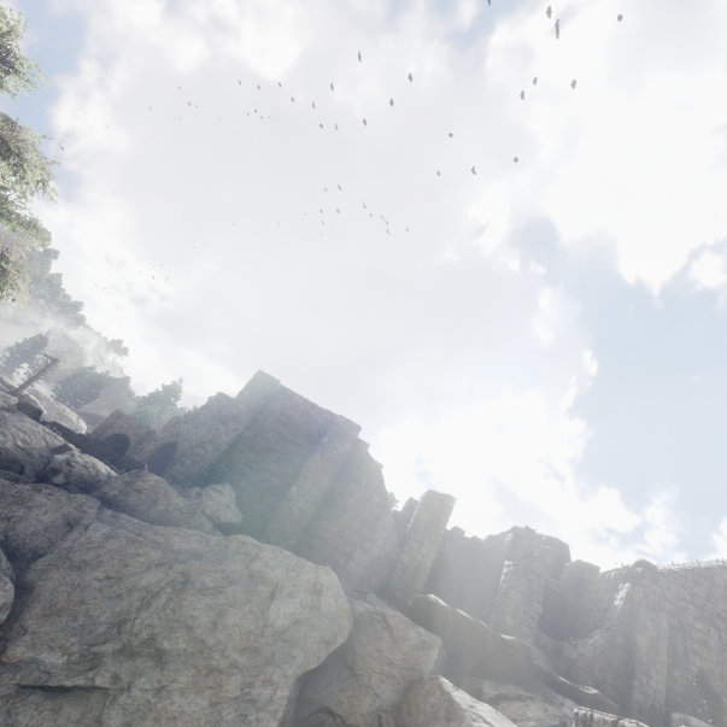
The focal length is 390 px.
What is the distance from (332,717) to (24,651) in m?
6.96

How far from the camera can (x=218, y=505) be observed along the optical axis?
13818 millimetres

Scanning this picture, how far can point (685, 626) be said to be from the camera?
53.9ft

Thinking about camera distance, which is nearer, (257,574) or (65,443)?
(257,574)

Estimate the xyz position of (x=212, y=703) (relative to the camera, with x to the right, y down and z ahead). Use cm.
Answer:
(-317, 720, 805)

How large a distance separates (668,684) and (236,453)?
65.6ft

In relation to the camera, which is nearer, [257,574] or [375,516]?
[257,574]

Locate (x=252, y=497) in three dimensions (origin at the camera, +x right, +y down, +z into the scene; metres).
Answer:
(-4.71, 5.77, 16.34)

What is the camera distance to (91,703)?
7847mm

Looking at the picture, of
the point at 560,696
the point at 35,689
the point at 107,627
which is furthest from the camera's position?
the point at 560,696

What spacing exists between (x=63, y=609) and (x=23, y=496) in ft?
14.9

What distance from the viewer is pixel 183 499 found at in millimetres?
13737

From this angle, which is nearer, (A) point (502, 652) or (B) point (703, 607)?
(A) point (502, 652)

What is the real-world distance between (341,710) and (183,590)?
486 cm

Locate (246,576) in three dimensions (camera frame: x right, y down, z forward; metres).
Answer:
(-3.28, 6.04, 10.77)

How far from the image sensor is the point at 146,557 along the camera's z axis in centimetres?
1086

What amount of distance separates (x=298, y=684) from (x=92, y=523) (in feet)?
25.0

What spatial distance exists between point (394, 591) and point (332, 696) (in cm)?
639

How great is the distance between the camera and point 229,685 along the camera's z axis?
841cm

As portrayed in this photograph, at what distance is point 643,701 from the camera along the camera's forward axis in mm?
14366

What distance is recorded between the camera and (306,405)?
19.2 meters

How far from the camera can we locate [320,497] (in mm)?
16533

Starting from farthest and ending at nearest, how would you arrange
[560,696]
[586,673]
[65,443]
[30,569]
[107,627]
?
[65,443] → [586,673] → [560,696] → [30,569] → [107,627]
